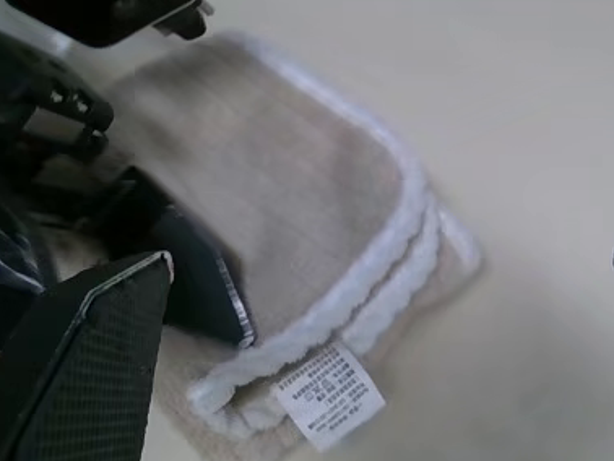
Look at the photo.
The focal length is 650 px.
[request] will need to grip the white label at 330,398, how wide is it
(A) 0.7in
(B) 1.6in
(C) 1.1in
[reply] (C) 1.1in
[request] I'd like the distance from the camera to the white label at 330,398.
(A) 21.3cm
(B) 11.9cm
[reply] (A) 21.3cm
